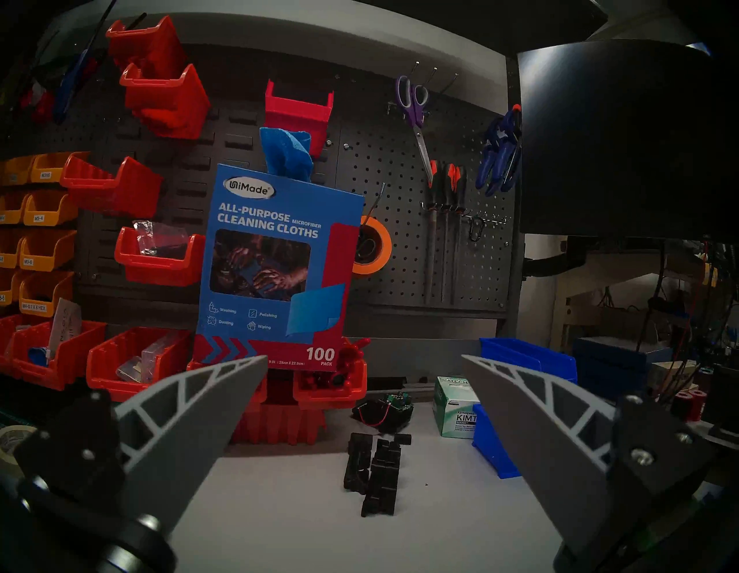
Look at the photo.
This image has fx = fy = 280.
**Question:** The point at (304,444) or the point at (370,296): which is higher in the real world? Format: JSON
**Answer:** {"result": "point at (370,296)"}

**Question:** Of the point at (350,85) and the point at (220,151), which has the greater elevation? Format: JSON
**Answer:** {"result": "point at (350,85)"}

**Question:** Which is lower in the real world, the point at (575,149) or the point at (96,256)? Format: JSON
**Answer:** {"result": "point at (96,256)"}

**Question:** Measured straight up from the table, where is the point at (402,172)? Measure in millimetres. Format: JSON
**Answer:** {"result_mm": 511}

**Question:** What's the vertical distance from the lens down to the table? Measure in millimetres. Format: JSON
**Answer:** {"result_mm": 281}

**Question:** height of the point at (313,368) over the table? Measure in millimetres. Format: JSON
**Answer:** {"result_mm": 153}

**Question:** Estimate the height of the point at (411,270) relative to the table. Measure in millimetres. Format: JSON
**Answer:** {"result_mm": 300}

